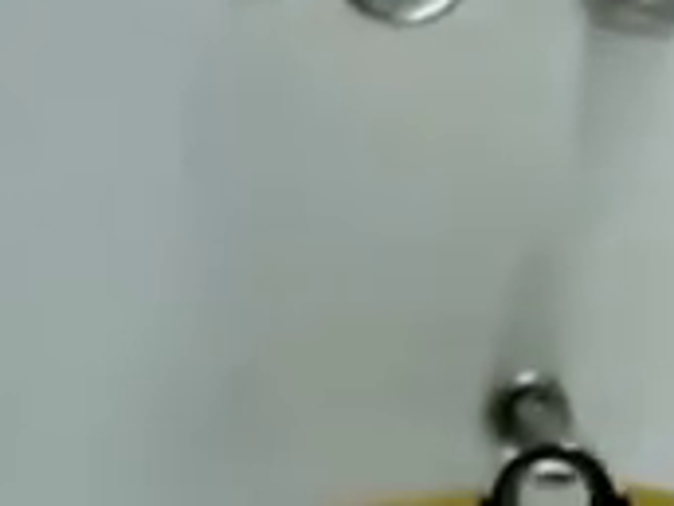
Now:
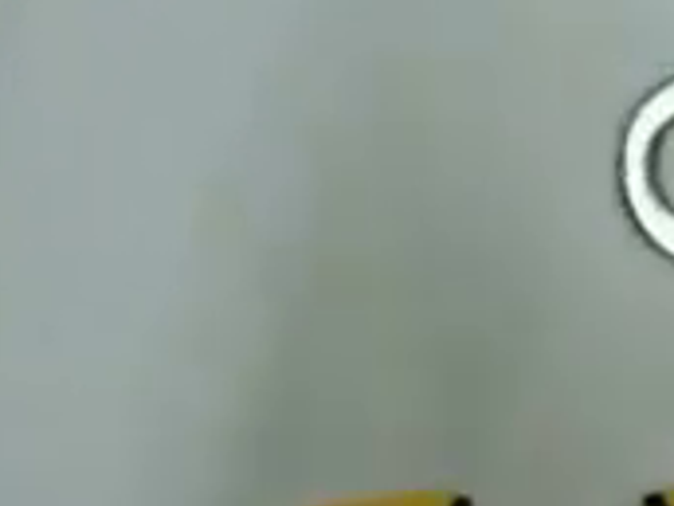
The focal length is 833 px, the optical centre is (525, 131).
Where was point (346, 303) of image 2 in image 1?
[29, 45]
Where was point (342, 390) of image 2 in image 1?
[26, 102]
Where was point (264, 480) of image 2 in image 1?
out of view
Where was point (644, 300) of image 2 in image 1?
[210, 19]
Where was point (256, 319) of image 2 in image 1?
out of view
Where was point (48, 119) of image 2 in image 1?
out of view
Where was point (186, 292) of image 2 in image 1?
out of view
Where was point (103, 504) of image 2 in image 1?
out of view
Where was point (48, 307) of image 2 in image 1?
out of view
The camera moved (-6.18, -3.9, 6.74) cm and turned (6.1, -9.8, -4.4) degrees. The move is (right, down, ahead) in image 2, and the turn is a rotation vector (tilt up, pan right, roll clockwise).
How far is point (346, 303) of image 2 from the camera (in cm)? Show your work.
Match in image 1: (29, 45)
Lens distortion: too large to triangulate
Depth ~ 13.9 cm
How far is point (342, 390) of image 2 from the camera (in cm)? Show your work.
Match in image 1: (26, 102)
Lens distortion: too large to triangulate
Depth ~ 13.4 cm
